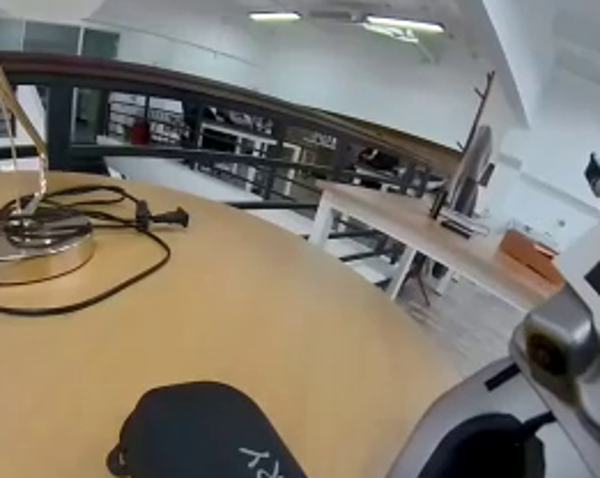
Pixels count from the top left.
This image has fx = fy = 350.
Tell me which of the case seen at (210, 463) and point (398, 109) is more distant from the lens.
Point (398, 109)

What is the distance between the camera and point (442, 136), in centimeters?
About 574.4 centimeters

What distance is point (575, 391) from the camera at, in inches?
About 3.7 inches

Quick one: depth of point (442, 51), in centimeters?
About 546.1 centimeters

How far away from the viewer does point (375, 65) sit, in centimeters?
About 608.5 centimeters

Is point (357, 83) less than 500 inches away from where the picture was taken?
Yes

